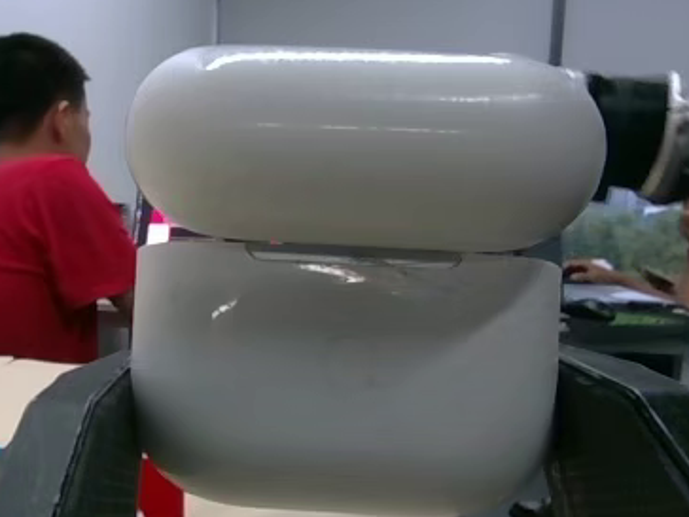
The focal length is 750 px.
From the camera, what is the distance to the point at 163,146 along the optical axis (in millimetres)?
81

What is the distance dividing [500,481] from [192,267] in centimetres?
4.3

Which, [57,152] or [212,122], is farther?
[57,152]

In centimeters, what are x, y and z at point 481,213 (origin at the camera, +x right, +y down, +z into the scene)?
(1.5, -0.5, 8.4)

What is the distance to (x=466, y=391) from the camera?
0.086 metres

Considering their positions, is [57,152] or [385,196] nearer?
[385,196]

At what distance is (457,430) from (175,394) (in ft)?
0.107

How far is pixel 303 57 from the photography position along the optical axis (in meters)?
0.084

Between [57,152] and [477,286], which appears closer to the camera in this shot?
[477,286]

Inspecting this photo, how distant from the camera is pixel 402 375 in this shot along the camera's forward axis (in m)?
0.086

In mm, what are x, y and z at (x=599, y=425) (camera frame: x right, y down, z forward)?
(28, 18, 84)

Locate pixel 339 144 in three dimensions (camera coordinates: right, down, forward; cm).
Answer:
(-0.1, -1.2, 8.0)

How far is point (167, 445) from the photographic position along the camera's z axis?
0.086 metres

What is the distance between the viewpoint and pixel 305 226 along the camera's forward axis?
84mm

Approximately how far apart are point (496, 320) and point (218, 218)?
0.110ft

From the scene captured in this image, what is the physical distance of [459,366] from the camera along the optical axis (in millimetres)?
86

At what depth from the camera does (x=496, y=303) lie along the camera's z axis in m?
0.087

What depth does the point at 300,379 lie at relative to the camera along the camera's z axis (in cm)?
8.6

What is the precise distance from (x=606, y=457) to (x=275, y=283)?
1.59 inches

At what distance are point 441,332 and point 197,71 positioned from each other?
1.57 inches
